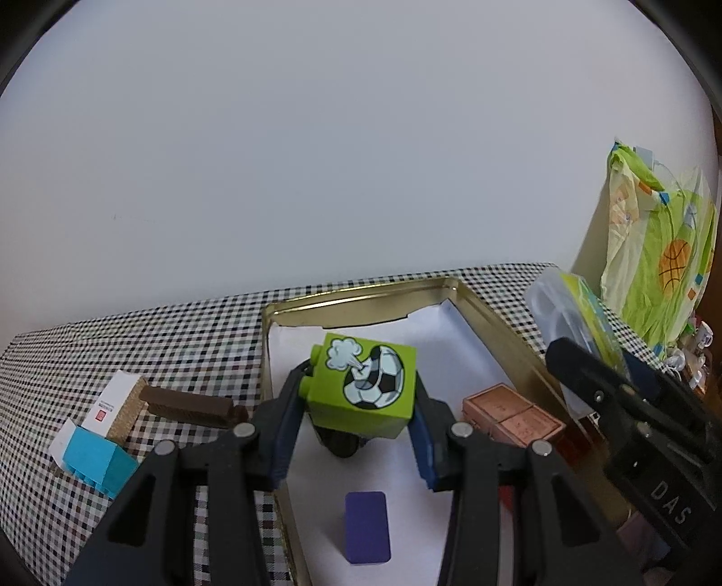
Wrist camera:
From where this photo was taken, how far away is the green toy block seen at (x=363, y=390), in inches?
3.9
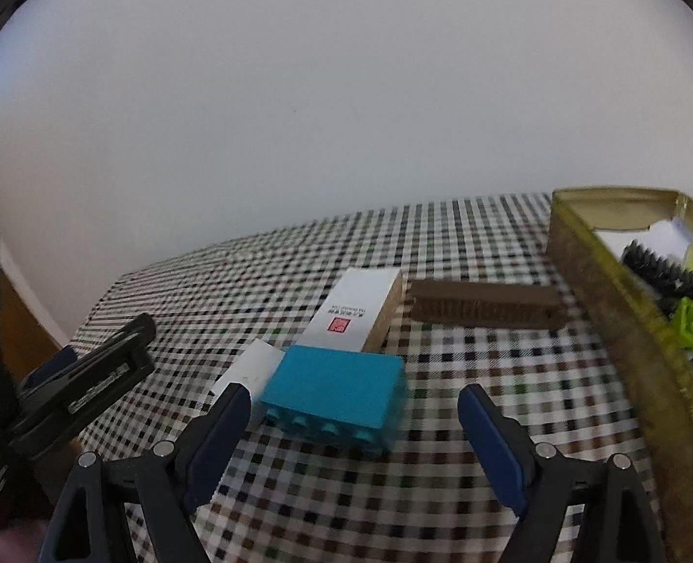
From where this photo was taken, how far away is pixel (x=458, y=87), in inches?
9.1
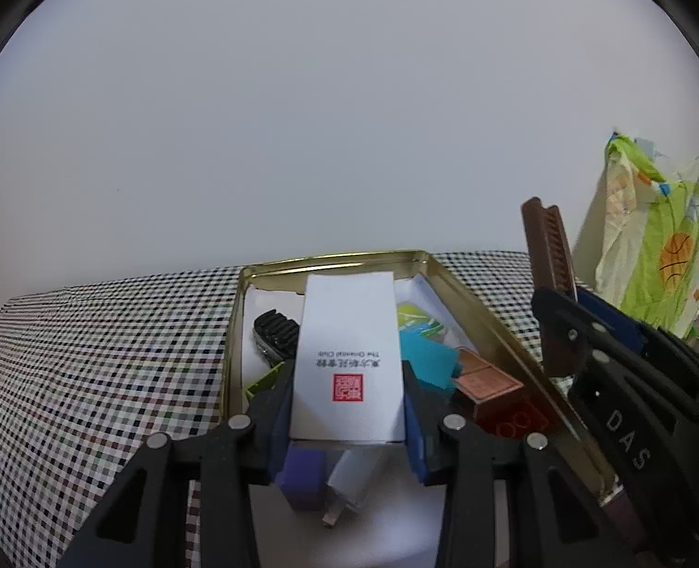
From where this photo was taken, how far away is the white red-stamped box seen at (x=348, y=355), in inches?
4.3
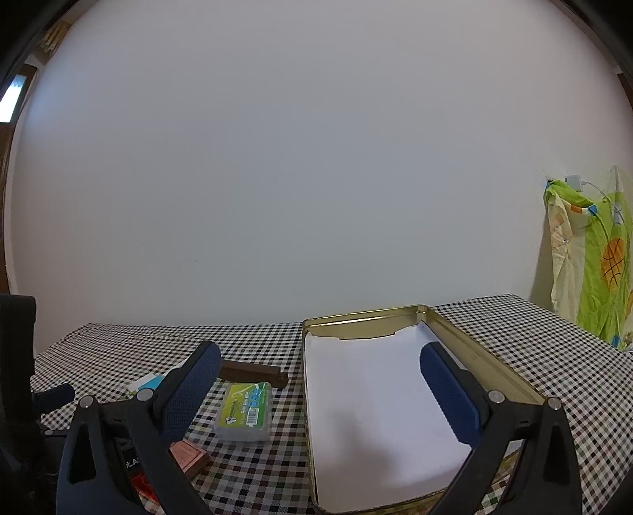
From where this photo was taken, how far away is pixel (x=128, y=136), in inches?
13.9
